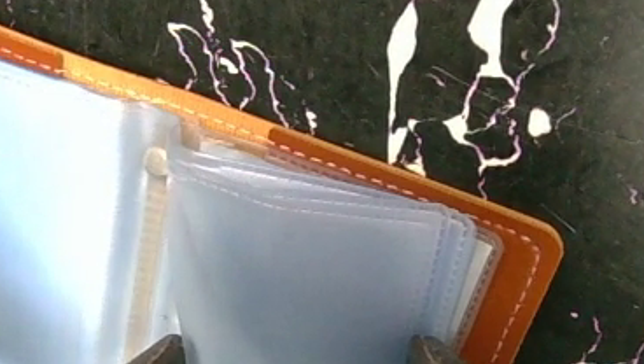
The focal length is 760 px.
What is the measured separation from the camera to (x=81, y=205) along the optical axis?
6.34 inches

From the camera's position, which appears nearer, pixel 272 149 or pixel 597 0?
pixel 597 0

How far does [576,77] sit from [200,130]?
2.76 inches

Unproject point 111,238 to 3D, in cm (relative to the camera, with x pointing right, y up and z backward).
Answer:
(-4.4, -1.2, -16.0)

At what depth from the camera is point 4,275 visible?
0.575 feet

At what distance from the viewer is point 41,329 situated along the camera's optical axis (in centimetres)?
17.6

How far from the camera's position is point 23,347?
0.591ft

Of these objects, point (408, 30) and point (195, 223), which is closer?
point (408, 30)

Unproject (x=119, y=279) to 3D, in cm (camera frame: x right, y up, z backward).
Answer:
(-4.4, -2.1, -16.3)

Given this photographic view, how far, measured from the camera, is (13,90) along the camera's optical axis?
159 mm

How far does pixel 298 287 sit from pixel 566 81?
63 mm

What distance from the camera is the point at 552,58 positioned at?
12.7 centimetres

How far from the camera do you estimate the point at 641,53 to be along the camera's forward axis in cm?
12.2

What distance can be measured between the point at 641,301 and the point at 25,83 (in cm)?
12.7

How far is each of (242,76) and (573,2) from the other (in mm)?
60

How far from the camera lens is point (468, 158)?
0.136 metres

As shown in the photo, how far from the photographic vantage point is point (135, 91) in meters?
0.152

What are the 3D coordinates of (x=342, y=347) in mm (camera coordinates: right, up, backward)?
(4, -33, -150)

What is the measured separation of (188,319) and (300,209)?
0.124 feet

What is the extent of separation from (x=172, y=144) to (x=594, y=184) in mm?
80
